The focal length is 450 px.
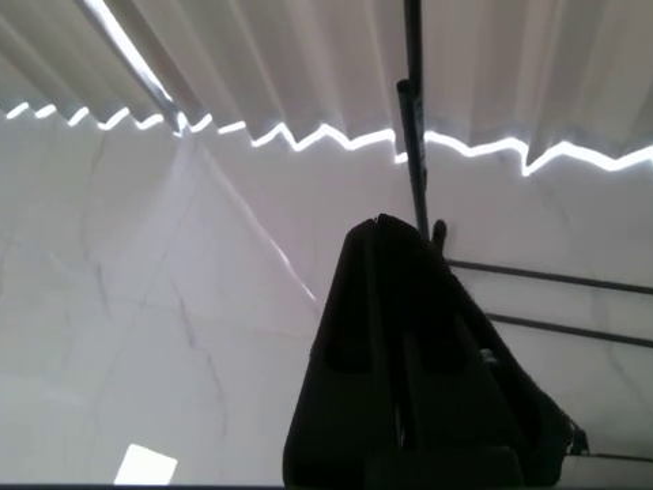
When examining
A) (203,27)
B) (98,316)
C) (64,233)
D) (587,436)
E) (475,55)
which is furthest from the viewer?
(64,233)

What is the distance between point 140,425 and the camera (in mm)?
1256

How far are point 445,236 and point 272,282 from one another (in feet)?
1.754

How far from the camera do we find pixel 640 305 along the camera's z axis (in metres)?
1.083

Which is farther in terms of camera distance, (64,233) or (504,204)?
(64,233)

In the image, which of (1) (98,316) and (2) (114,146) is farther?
(2) (114,146)

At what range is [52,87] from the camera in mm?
1787

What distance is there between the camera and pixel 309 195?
1.465 metres

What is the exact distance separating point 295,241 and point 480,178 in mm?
609

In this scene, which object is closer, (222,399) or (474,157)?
(222,399)

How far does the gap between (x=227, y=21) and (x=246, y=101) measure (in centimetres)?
30.3

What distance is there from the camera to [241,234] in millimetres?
1458

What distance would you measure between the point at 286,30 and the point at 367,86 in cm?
27.8

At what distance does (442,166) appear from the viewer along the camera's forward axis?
1.405 meters

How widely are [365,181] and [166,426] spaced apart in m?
0.937

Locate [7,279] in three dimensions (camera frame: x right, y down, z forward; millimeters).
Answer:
(-1161, 127, 1630)

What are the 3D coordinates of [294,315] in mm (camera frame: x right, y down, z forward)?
(-91, 205, 1289)

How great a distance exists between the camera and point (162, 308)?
141.0 centimetres

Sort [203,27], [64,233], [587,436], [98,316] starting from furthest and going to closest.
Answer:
[64,233] > [98,316] > [203,27] > [587,436]

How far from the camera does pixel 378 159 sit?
1468 millimetres

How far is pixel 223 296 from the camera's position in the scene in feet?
4.509

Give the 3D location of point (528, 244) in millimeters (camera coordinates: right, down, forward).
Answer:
(573, -1, 1226)

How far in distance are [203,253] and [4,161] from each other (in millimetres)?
1128
